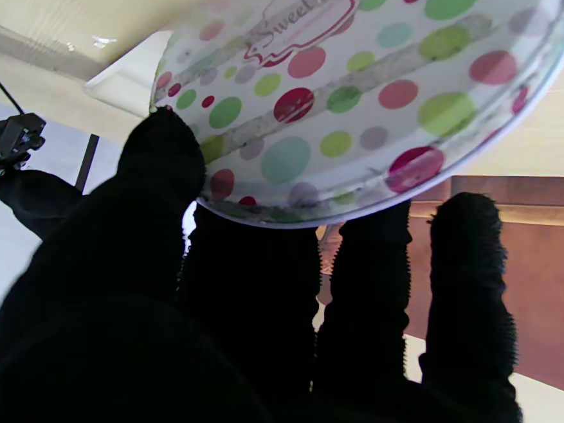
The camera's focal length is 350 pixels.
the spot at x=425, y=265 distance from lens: 81.0cm
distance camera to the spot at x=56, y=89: 58.0cm
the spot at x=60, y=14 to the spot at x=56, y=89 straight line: 29.0cm
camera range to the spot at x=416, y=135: 8.7cm
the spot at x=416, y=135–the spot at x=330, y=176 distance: 2.2cm
